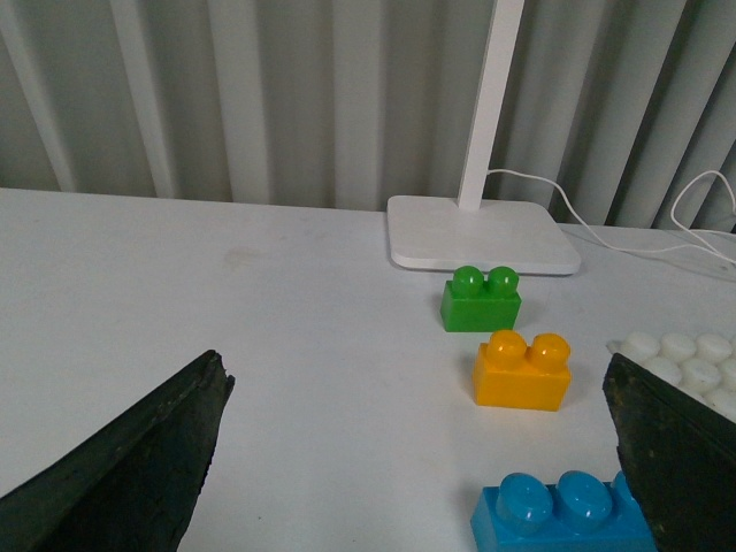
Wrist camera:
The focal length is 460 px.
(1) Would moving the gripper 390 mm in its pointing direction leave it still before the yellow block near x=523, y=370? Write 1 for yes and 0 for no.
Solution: 0
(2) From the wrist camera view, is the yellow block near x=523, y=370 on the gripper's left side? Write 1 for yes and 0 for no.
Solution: 0
